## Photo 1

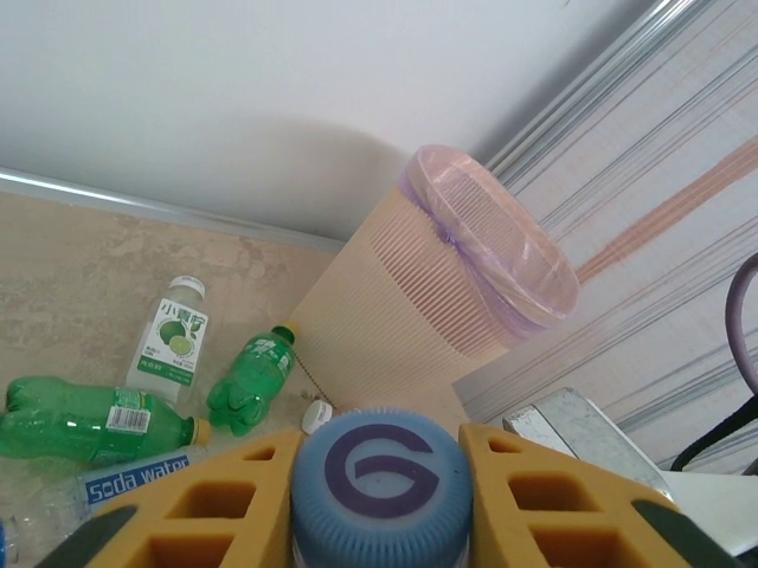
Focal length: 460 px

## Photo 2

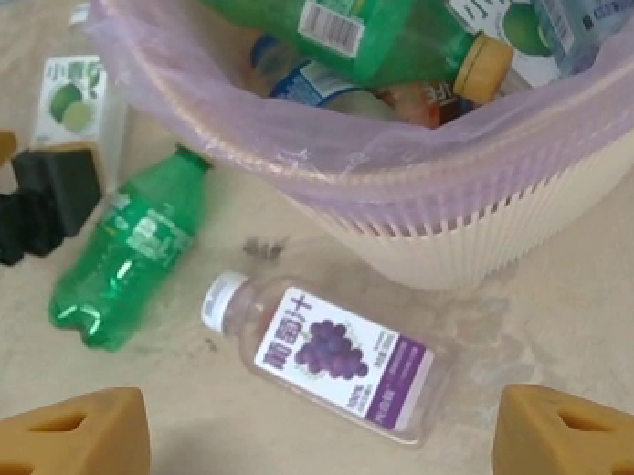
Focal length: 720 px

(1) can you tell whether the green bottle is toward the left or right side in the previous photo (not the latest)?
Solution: left
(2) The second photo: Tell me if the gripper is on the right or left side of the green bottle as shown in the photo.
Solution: right
